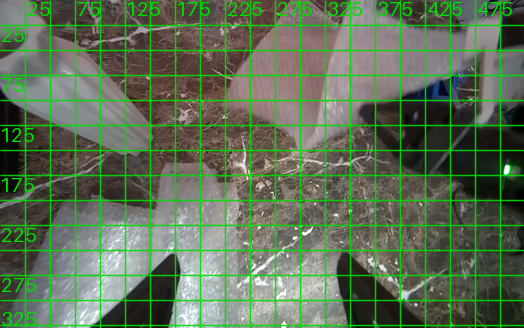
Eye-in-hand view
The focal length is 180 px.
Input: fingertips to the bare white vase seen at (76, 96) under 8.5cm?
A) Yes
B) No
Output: B
